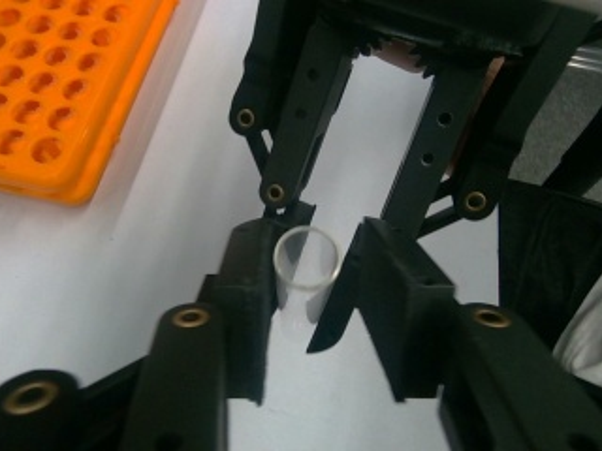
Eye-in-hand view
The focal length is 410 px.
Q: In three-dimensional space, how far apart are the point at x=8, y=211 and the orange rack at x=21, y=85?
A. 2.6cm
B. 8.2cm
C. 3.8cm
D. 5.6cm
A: B.
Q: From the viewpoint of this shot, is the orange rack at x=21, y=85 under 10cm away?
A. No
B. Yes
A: A.
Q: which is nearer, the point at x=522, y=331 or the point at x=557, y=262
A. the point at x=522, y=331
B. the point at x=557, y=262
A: A.
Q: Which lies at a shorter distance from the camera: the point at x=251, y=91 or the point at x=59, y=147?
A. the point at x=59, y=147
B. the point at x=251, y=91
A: B.
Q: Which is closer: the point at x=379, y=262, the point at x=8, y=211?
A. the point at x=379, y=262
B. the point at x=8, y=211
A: A.
